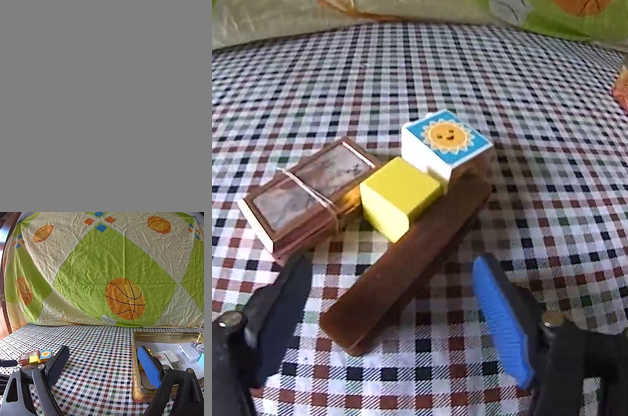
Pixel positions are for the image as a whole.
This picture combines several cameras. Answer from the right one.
Input: I need the width of the yellow block at (400, 196). Measure in mm. Reply in plain English.
Output: My estimate is 35 millimetres.
Input: Based on this photo, what's the distance between the yellow block at (400, 196) and the banded brown card deck at (310, 196)? Measure in mm. Reply in plain English.
Output: The distance is about 45 millimetres.
